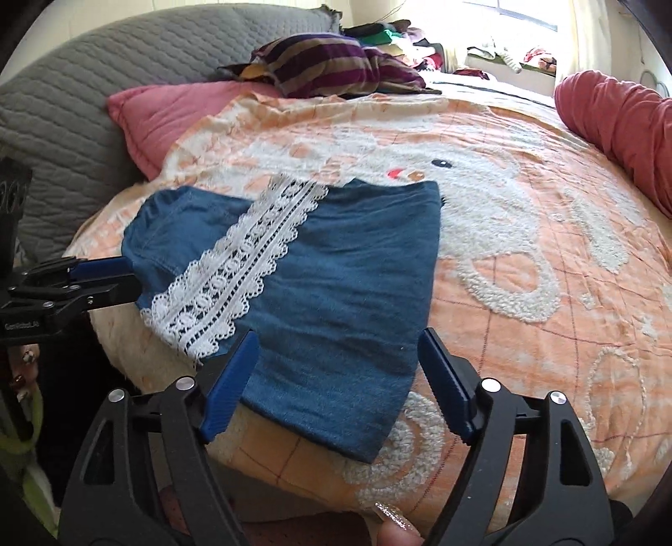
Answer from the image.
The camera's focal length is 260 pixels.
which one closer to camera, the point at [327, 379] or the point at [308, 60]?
the point at [327, 379]
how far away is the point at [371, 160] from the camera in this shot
35.6 cm
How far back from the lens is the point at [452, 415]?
6.8 cm
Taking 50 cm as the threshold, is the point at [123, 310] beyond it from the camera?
no
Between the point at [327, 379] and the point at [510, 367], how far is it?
11.0 cm
